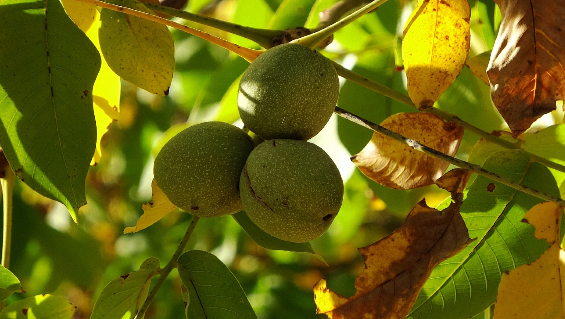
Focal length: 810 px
(1) In the real world, how wide is the green walnut at pixel 291,189, in inches?
Solution: 1.7 inches
(2) For the green leaf at pixel 268,237 and the green walnut at pixel 291,189, which is farther from the camera?
Solution: the green leaf
(3) How wide does the hand have to open to take the leaf with brown spot at pixel 403,157, in inches?
Solution: 1.4 inches
(4) Need depth of the thin twig at pixel 169,267 from the camera. (Unit: inches)
Solution: 14.7 inches
